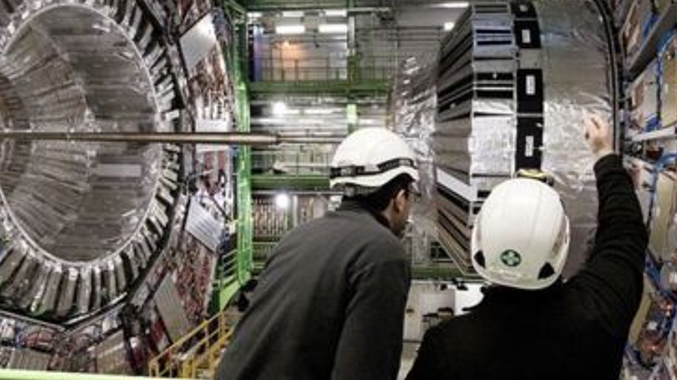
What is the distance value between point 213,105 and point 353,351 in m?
5.72

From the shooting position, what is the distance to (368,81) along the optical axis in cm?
833

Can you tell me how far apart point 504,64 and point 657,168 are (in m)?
0.71

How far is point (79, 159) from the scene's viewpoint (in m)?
5.81

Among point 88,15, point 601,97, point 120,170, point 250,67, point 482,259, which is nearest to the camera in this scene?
point 482,259

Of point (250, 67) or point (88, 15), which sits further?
point (250, 67)

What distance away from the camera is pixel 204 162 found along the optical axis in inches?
252

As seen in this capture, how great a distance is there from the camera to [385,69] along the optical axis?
9.13 metres

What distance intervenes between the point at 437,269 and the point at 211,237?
3362mm

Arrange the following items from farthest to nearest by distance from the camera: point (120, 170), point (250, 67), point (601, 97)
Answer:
point (250, 67) > point (120, 170) > point (601, 97)

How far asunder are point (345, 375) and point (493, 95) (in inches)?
57.5

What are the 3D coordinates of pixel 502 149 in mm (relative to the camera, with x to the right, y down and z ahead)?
(657, -160, 2428)

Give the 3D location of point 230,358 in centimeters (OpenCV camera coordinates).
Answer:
(-27, 43, 157)

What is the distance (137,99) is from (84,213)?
1126 millimetres

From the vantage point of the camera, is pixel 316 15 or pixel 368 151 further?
pixel 316 15

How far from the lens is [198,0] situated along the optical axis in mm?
6436

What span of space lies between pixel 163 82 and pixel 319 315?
4.63 m

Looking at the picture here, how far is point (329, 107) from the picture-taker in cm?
869

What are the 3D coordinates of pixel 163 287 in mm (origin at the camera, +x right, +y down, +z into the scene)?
(-1564, 878, 5529)

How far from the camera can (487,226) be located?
4.44 feet

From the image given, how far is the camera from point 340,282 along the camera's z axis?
145cm

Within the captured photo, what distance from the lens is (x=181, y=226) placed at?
580 cm

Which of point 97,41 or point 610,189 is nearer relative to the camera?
point 610,189
